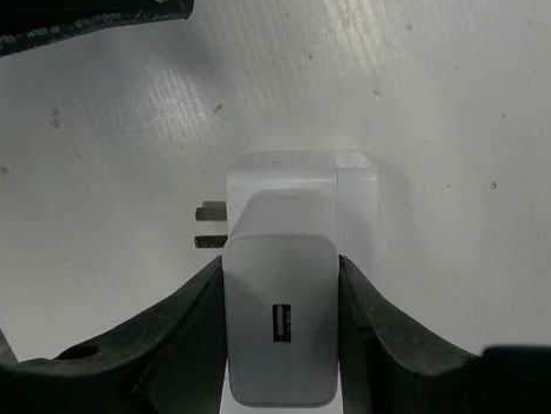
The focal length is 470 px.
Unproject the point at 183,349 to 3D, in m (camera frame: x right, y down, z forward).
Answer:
(-0.017, 0.027, 0.089)

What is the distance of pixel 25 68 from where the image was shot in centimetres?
23.5

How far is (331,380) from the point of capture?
136 millimetres

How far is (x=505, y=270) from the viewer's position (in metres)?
0.235

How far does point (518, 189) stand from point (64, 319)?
0.826 feet

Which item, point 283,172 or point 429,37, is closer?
point 283,172

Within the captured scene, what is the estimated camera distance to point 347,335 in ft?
0.325

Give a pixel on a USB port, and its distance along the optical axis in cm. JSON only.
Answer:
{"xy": [280, 322], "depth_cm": 13.2}

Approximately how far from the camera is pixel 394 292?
0.796 ft

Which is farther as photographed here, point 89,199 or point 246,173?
point 89,199

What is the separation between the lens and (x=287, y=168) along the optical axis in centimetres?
18.4

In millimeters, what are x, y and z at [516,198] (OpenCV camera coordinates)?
(121, -4, 226)

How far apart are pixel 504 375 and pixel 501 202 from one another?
219 millimetres

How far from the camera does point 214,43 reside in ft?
0.734

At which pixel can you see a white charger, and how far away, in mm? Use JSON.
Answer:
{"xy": [278, 295], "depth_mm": 131}

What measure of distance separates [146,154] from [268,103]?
0.067m

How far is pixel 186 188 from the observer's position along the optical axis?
24.0 cm

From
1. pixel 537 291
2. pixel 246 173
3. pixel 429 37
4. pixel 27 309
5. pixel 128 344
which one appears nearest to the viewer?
pixel 128 344

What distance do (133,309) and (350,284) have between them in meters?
0.176
